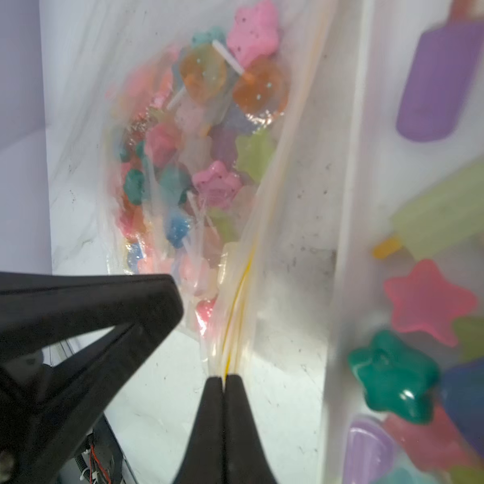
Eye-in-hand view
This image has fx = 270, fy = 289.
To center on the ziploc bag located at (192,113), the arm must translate left.
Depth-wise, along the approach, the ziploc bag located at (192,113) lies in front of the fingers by 9.5 cm.
